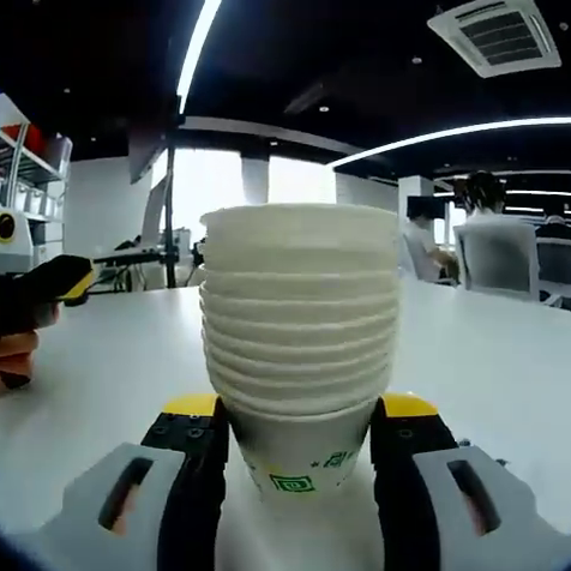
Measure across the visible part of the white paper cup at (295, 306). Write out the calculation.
Real size ≈ 5.2 cm
Edges: (202, 303), (385, 309)
Size in pixels = sqrt((385 - 202)^2 + (309 - 303)^2) = 183 px
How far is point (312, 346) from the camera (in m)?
0.06
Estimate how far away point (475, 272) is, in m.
0.97
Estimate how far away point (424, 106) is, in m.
2.57
